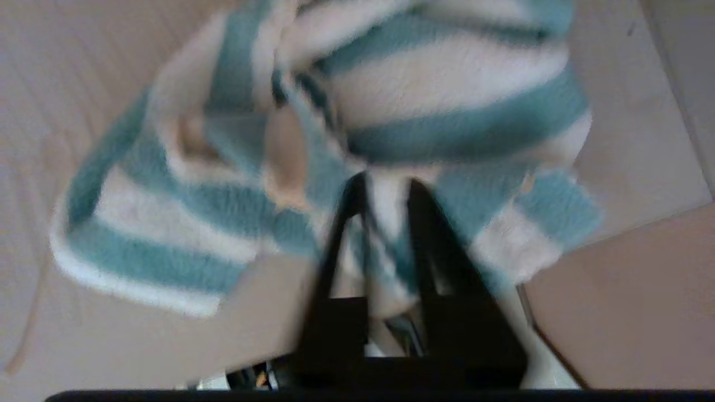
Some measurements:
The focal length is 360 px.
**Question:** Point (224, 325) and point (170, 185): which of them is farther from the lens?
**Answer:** Point (224, 325)

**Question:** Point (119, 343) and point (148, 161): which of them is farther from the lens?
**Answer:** Point (119, 343)

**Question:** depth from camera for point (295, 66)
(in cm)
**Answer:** 17.0 cm

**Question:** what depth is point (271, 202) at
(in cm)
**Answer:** 18.3 cm

